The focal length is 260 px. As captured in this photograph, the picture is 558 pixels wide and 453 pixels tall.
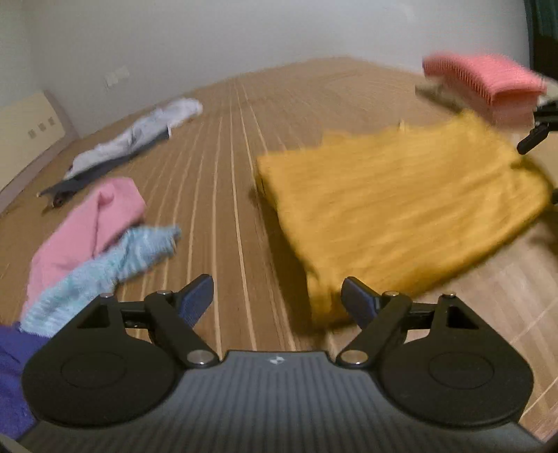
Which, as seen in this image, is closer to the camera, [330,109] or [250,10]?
[330,109]

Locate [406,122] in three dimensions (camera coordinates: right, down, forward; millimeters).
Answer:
(247, -194, 440)

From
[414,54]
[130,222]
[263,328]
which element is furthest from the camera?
[414,54]

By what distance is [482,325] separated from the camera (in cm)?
6.4

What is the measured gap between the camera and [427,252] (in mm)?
186

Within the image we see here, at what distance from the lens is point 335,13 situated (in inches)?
48.89

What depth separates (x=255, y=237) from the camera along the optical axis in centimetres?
27.8

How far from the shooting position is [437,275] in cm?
17.2

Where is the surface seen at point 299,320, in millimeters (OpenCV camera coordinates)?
(16, 77, 197)

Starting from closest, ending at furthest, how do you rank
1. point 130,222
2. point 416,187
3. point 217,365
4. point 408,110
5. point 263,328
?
1. point 217,365
2. point 263,328
3. point 416,187
4. point 130,222
5. point 408,110

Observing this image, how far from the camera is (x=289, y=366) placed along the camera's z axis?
0.060 metres

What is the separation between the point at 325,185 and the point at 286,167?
56 mm

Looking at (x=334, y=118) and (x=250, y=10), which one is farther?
(x=250, y=10)

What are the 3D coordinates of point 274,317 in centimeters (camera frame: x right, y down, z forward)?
(-0.4, 7.8, 20.4)

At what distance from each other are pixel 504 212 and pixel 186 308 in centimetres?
30.3

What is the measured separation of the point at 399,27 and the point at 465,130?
169.2cm

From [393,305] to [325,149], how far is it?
271 millimetres

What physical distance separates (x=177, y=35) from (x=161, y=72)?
0.258 m

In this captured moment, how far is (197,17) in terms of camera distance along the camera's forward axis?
114.7 cm

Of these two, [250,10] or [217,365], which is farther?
[250,10]

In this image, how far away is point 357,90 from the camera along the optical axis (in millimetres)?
664

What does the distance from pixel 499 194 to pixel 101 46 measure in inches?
77.42

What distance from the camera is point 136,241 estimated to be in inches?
11.17
